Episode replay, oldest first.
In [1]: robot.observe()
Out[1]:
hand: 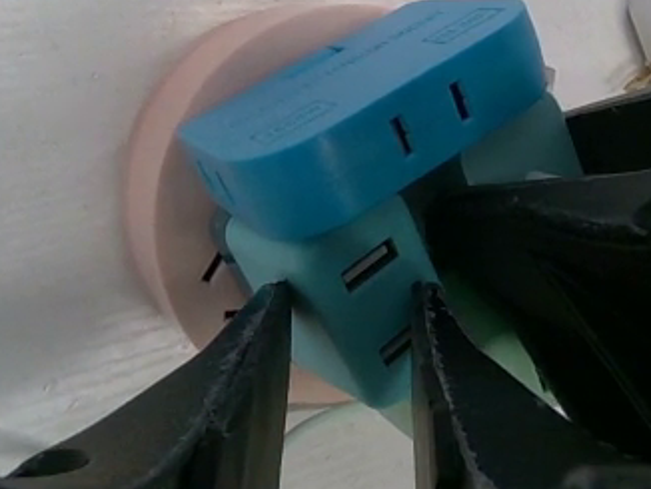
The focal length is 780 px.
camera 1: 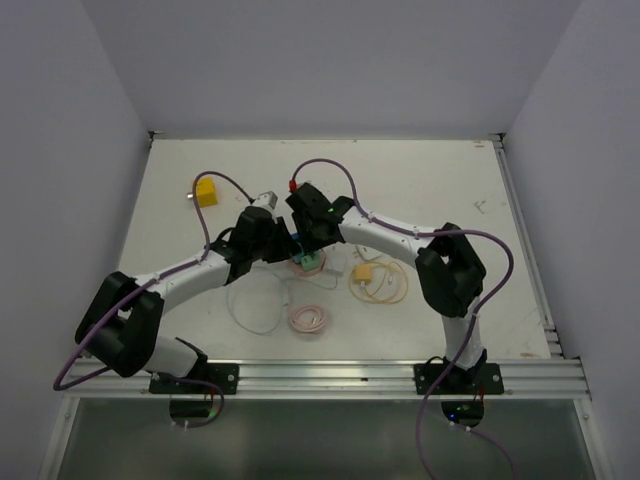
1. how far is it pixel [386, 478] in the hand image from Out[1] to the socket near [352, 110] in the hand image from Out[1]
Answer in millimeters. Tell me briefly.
They're about 158 mm apart.
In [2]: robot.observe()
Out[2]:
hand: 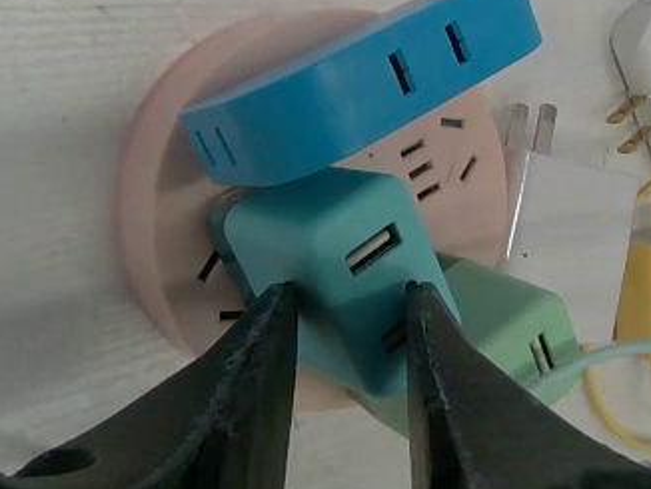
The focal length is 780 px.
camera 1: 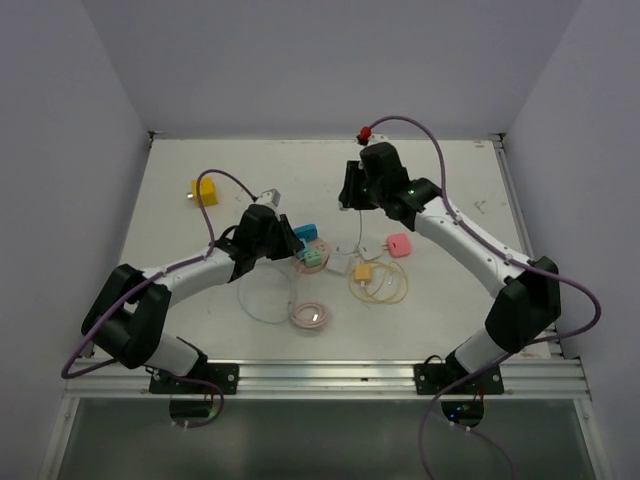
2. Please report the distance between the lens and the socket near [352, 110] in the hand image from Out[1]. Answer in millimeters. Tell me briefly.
It's 121 mm away.
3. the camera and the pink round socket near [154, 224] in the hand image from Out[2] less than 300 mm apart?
Yes.
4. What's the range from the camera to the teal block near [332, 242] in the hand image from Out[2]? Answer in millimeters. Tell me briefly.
I'd say 137 mm.
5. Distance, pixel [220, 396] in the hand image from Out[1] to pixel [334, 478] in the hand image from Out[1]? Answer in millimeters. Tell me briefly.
roughly 153 mm
